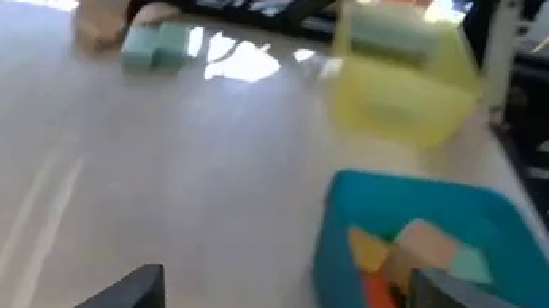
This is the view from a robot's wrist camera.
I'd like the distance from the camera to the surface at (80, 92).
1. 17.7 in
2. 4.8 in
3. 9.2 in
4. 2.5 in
1.
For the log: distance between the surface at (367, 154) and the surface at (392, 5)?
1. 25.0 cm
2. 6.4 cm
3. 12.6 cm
1.
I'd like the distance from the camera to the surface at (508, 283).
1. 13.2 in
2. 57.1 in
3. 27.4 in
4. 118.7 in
1.
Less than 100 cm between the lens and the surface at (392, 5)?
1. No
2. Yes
2.
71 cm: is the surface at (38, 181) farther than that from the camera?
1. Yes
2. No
2.
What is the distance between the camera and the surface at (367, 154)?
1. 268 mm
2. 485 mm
2.
